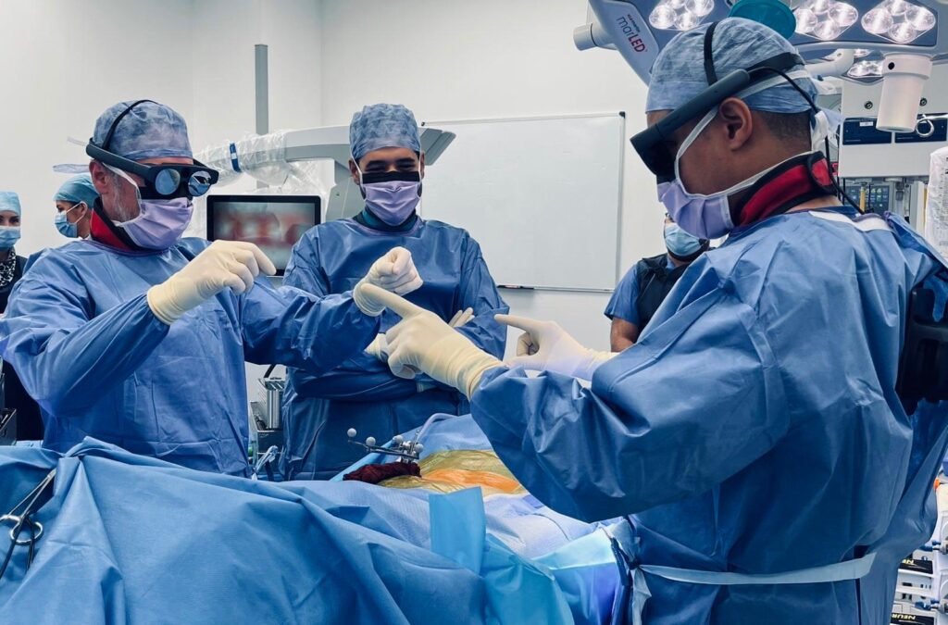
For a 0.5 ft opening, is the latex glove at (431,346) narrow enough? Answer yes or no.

Yes.

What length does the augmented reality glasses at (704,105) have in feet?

0.9

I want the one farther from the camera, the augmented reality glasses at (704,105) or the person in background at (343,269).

person in background

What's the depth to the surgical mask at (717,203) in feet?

6.4

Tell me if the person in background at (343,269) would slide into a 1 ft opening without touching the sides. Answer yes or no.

No.

